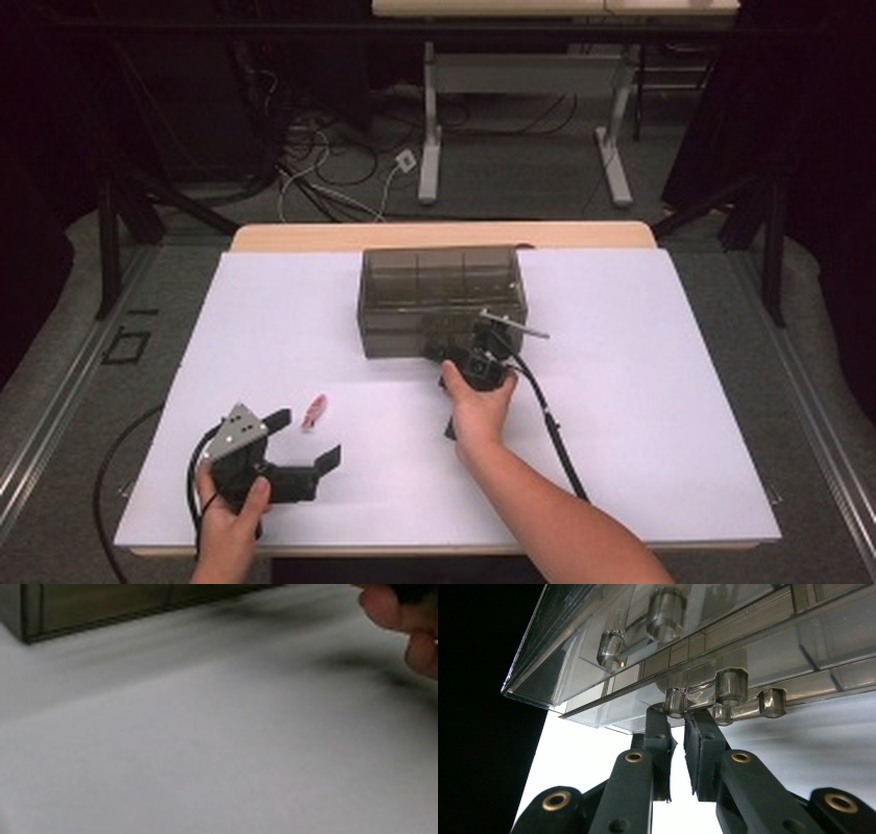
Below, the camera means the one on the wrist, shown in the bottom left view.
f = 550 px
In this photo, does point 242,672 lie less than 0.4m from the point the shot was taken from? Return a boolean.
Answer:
True
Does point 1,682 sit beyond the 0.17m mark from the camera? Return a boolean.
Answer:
True
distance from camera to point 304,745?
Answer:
0.232m.
